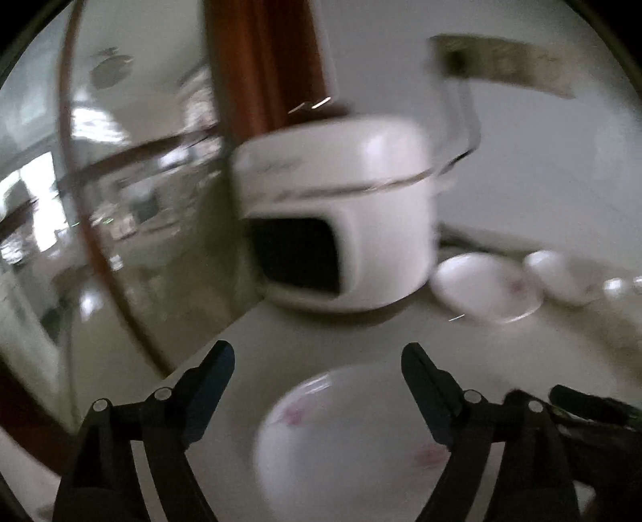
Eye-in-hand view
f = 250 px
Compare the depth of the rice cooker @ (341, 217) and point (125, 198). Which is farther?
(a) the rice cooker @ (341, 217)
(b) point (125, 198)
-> (b)
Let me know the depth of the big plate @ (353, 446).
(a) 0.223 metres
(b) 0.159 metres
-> (b)
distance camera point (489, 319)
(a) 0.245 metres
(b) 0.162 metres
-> (a)
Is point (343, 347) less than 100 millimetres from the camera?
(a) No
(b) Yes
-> (a)
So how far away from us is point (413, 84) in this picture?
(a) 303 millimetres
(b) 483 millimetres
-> (a)
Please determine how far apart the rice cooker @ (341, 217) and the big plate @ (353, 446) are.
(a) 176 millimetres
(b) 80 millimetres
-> (a)
